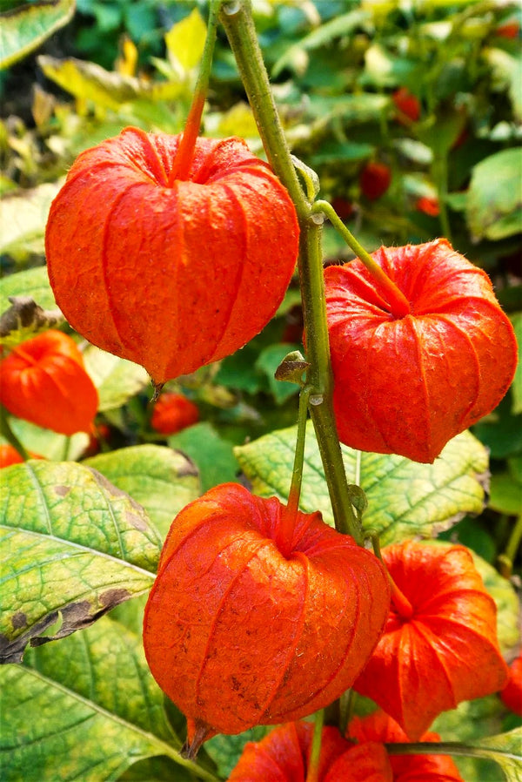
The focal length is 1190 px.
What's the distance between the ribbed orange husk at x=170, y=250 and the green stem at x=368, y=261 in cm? 5.5 cm
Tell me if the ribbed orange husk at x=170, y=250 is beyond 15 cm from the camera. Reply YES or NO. YES
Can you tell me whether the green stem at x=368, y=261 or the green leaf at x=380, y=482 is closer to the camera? the green stem
